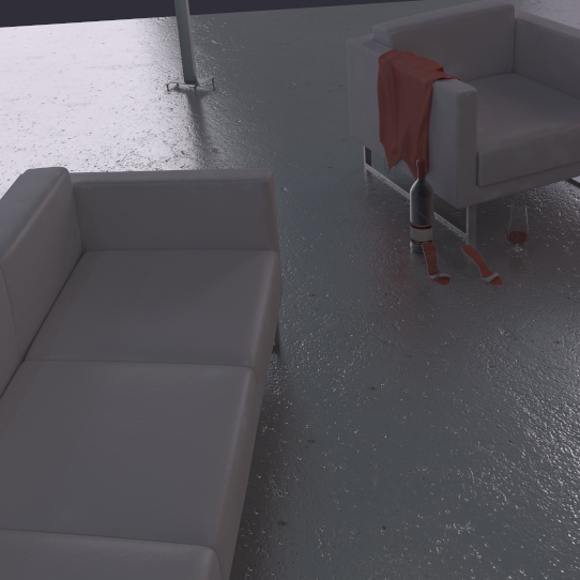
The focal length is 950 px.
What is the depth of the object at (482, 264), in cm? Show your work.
Edge pixels: (462, 245), (499, 285)
Actual span: about 23.0 cm
Span in the image = sqrt((499 - 462)^2 + (285 - 245)^2) = 54 px
Distance = focal length * actual span / span in the image = 950 * 23.0 / 54 = 404.6 cm
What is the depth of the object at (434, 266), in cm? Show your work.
Edge pixels: (424, 242), (443, 285)
Actual span: about 20.3 cm
Span in the image = sqrt((443 - 424)^2 + (285 - 242)^2) = 47 px
Distance = focal length * actual span / span in the image = 950 * 20.3 / 47 = 410.3 cm
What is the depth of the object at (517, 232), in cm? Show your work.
Edge pixels: (517, 203), (517, 255)
Actual span: about 22.5 cm
Span in the image = 255 - 203 = 52 px
Distance = focal length * actual span / span in the image = 950 * 22.5 / 52 = 411.1 cm
